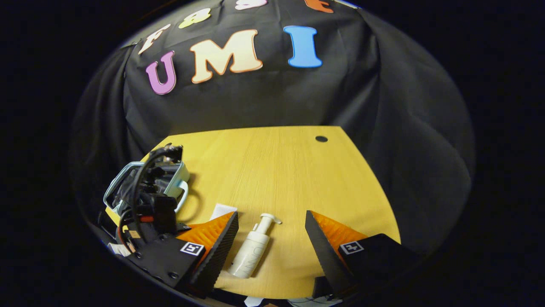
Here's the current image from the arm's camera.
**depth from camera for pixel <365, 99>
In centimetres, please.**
~56.8 cm

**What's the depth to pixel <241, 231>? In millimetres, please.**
~257 mm

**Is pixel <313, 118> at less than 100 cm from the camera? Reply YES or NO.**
YES

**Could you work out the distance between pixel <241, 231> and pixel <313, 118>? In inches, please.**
~26.2 in

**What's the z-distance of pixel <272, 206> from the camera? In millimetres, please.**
~310 mm

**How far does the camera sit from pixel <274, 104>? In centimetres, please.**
~64.2 cm

